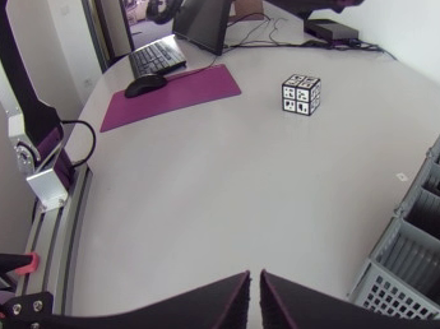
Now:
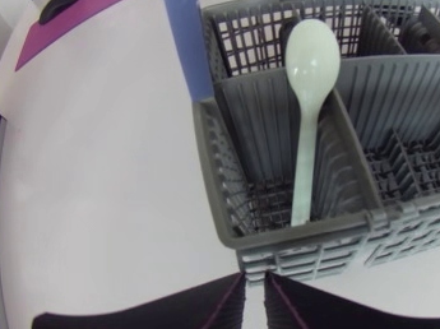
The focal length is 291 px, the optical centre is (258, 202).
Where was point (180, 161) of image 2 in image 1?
[264, 251]
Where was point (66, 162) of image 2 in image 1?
[160, 229]
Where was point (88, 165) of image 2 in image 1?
[182, 237]
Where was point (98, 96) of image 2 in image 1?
[192, 184]
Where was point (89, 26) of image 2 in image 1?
[178, 117]
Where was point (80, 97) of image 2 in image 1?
[175, 180]
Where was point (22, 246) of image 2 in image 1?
[102, 284]
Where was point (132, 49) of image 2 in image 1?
[221, 152]
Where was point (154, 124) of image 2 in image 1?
[244, 219]
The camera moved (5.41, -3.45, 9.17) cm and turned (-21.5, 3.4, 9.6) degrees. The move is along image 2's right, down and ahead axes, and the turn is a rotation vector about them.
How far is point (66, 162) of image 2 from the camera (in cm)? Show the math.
In image 1: (160, 229)
Lens distortion: too large to triangulate
Depth by eye ~ 27.0 cm
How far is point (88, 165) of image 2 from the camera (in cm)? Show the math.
In image 1: (182, 237)
Lens distortion: too large to triangulate
Depth by eye ~ 26.3 cm
